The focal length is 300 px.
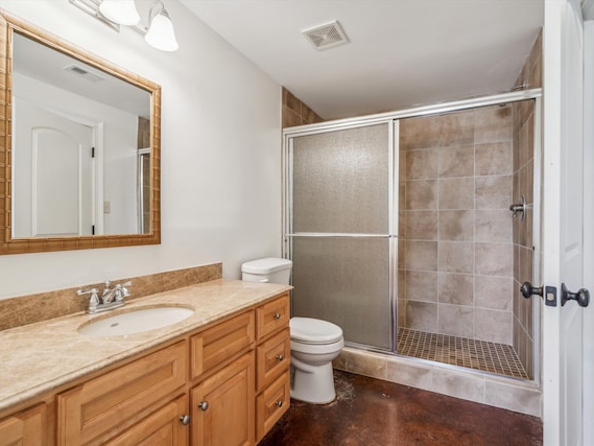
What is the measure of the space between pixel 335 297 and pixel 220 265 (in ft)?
3.31

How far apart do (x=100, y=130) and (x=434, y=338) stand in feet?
9.83

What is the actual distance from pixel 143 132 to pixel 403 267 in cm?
263

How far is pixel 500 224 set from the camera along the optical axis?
2709mm

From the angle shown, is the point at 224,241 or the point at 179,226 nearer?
the point at 179,226

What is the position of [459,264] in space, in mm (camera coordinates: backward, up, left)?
(-2875, -395, -1540)

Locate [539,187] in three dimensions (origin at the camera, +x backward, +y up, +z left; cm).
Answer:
(-185, 22, -147)

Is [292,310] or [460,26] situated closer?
[460,26]

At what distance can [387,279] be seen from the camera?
2253 mm

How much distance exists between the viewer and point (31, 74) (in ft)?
3.64

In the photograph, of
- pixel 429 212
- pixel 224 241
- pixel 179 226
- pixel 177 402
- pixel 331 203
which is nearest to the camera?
pixel 177 402

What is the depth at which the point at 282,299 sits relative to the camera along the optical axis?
5.25 ft

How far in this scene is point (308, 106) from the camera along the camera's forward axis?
10.3 ft

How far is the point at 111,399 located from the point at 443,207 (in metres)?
2.92

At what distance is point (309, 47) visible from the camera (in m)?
2.08

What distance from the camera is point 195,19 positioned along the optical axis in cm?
180

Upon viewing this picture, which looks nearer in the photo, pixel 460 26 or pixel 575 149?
pixel 575 149

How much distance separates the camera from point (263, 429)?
57.6 inches

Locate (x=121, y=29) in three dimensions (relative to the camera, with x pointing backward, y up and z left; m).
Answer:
(-1.40, 0.89, 0.81)

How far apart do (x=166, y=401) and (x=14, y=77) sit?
4.01 feet

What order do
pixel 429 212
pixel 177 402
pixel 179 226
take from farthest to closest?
1. pixel 429 212
2. pixel 179 226
3. pixel 177 402

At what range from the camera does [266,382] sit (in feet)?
4.87

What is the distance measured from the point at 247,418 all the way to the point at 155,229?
99 cm
